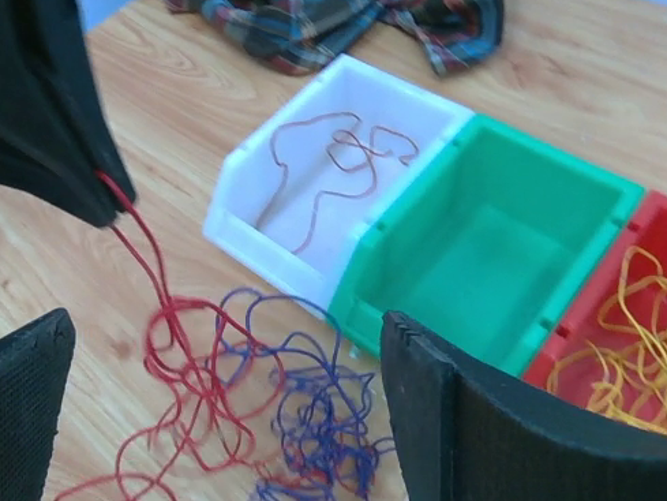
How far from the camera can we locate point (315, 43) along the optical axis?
1.891 feet

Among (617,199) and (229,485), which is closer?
(229,485)

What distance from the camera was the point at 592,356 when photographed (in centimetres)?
41.2

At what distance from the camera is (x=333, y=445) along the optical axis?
38.9 centimetres

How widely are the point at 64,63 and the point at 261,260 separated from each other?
0.971 feet

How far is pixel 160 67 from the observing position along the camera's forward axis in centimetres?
60.5

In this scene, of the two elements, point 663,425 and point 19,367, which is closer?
point 19,367

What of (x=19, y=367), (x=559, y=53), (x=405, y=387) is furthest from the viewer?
(x=559, y=53)

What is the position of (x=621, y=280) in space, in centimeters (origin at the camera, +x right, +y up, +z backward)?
(16.2, -1.7, -35.9)

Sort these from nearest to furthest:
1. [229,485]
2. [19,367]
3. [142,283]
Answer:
[19,367]
[229,485]
[142,283]

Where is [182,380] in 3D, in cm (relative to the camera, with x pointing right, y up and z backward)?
(-11.0, -9.4, -41.2)

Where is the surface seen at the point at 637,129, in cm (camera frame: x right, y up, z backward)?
(25.3, 10.2, -53.2)

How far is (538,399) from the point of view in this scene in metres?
0.10

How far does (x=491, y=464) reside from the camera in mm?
85

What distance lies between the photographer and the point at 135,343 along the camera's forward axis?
0.43 meters

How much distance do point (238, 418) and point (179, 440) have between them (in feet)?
0.14

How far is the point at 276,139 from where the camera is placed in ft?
1.46

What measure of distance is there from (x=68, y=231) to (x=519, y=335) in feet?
1.23

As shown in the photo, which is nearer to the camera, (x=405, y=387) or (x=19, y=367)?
(x=19, y=367)

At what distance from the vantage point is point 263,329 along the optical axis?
43.6 centimetres

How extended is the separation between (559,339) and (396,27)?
0.40 m

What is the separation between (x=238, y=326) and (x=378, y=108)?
21.0 centimetres

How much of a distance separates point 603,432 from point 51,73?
0.450ft
